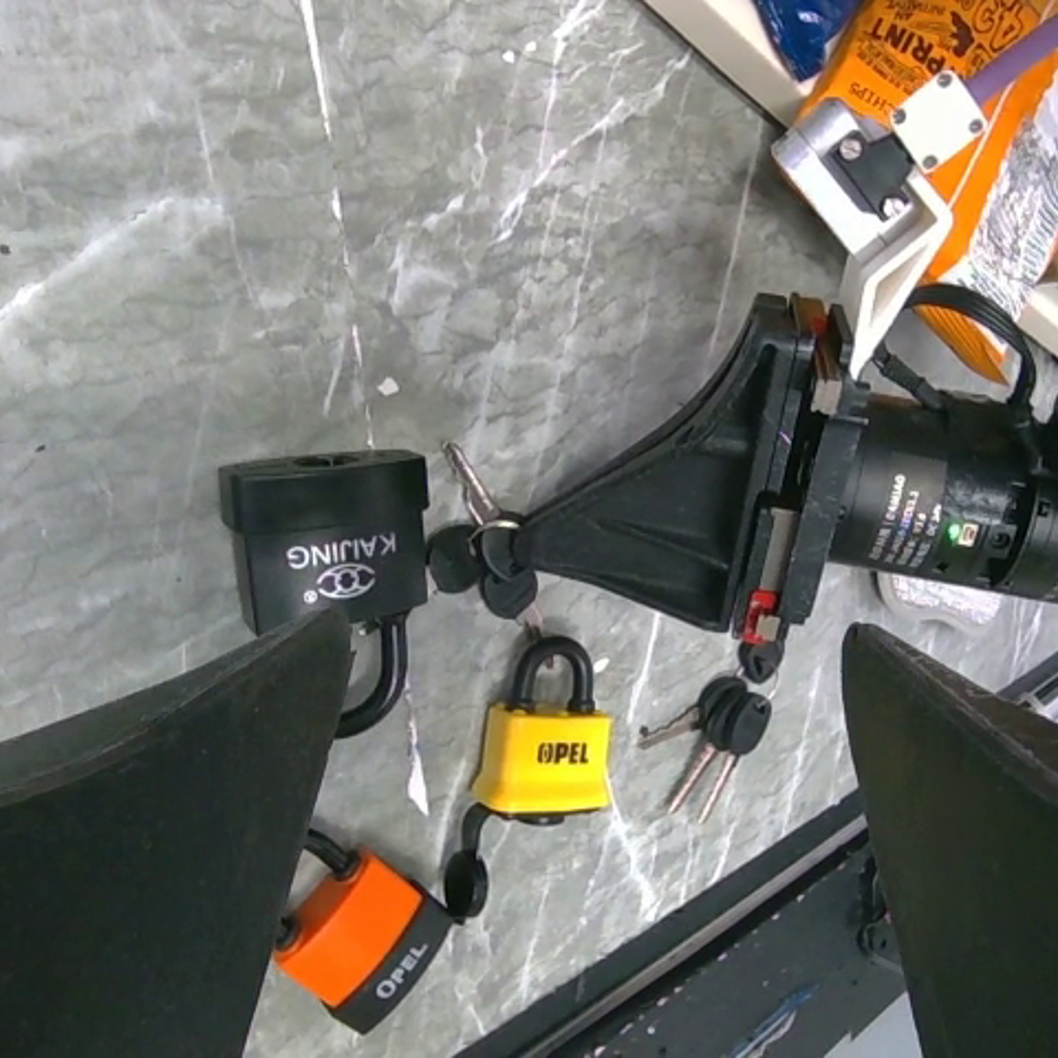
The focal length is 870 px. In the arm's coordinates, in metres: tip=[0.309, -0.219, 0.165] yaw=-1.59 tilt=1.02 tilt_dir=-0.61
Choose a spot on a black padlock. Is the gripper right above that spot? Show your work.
Black padlock: pixel (329, 527)
Where the gripper would land: (308, 563)
Gap right in the picture ≈ 0.005 m
Gap up in the picture ≈ 0.009 m
Picture right, in the arm's axes = (cos(yaw), sin(yaw)) = (cos(-1.59), sin(-1.59)) = (-0.019, -1.000)
Picture up, in the arm's axes = (-sin(yaw), cos(yaw)) = (1.000, -0.019)
Move = gap right × picture right + gap up × picture up = 0.005 × (-0.019, -1.000) + 0.009 × (1.000, -0.019) = (0.009, -0.005) m
Target = tip + move = (0.309, -0.219) + (0.009, -0.005) = (0.318, -0.224) m
Length of the move = √(0.009² + (-0.005)²) = 0.010 m
Lined up (within 0.02 m)? 0.010 < 0.02, so yes
